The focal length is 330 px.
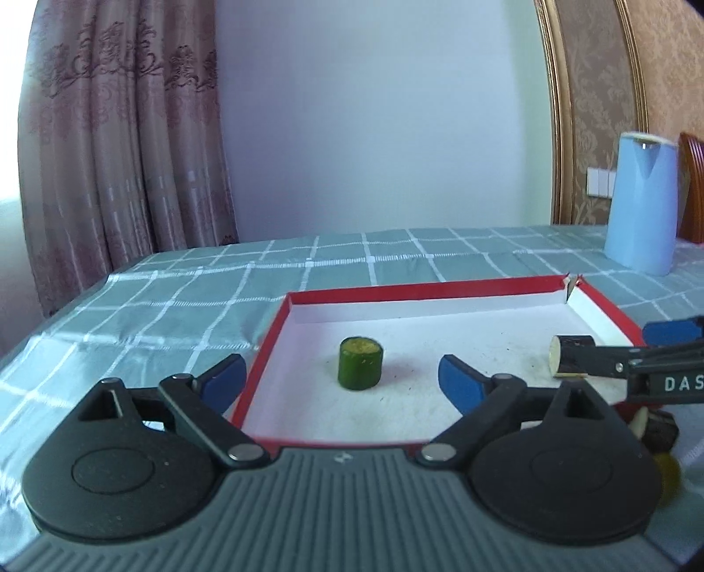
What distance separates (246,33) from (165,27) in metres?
0.34

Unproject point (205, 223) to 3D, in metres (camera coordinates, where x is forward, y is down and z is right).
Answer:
(1.154, -0.210, -0.521)

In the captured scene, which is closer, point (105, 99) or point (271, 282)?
point (271, 282)

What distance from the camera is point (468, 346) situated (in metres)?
0.27

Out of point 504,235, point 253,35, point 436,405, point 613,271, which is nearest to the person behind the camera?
point 436,405

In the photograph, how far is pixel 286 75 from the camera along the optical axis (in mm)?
1025

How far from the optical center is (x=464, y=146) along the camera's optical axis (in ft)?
3.21

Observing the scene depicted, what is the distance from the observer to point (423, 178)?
1058 mm

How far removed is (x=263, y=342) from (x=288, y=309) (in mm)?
76

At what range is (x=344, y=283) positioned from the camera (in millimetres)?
415

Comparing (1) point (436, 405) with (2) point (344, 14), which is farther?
(2) point (344, 14)

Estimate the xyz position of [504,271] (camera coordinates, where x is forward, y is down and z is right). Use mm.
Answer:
(412, -10, 221)

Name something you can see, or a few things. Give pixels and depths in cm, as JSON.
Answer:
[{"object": "red-rimmed tray", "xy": [396, 292], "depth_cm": 32.1}, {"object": "green cucumber chunk", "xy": [360, 363], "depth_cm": 22.3}]

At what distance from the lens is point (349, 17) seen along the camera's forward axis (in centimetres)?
89.3

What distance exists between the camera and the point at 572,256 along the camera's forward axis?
0.45m

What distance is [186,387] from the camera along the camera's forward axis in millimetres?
89

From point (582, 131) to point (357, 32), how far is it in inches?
32.40

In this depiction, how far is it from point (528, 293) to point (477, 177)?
2.686ft
